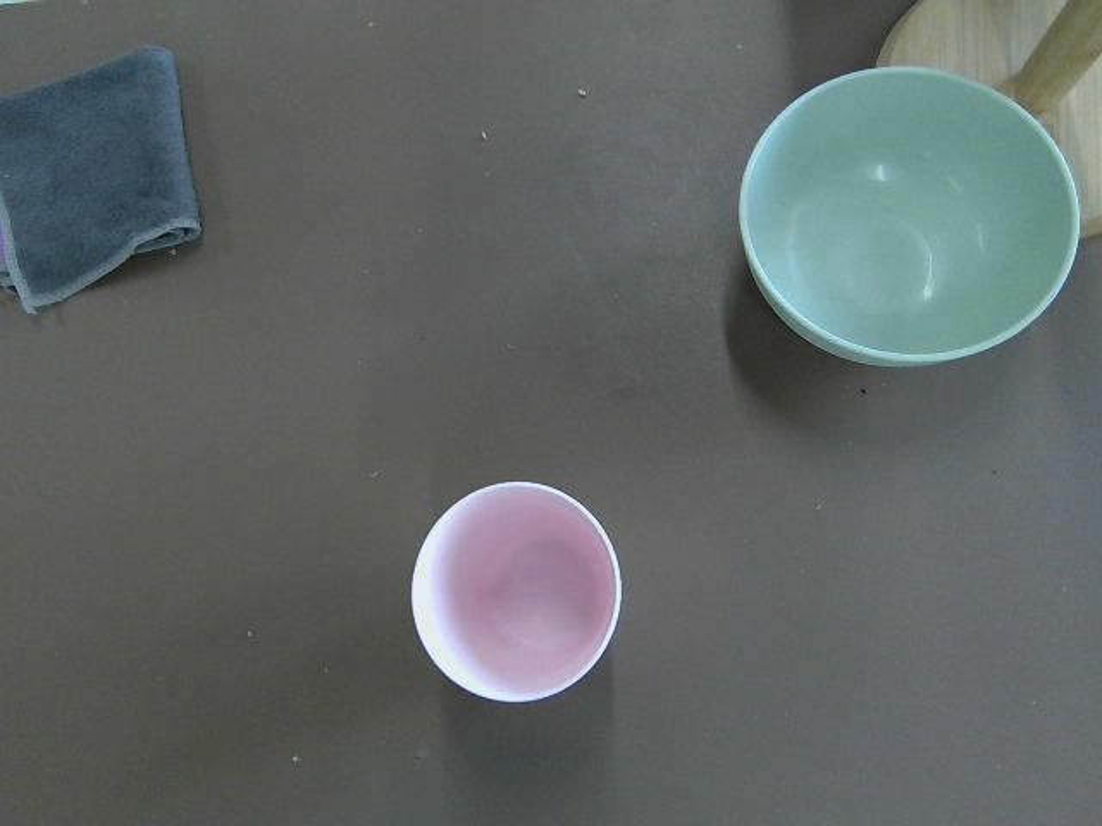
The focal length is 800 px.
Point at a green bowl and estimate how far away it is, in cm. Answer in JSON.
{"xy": [908, 205], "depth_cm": 37.2}
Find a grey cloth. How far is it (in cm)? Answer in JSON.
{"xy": [97, 190], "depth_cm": 43.4}
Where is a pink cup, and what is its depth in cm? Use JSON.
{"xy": [519, 568], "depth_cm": 36.4}
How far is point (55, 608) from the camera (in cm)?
39.1
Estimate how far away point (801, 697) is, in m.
0.340
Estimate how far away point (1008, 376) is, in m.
0.361
